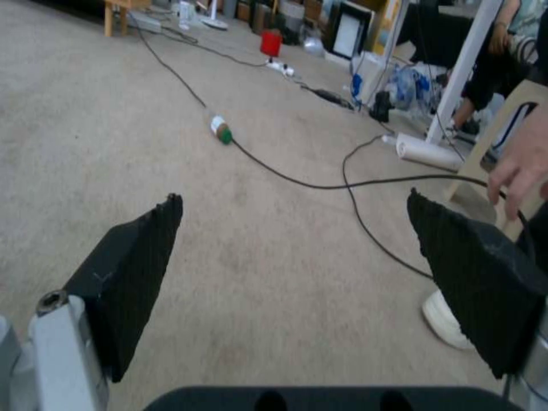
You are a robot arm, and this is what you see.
the green-capped bottle depth value: 3 ft
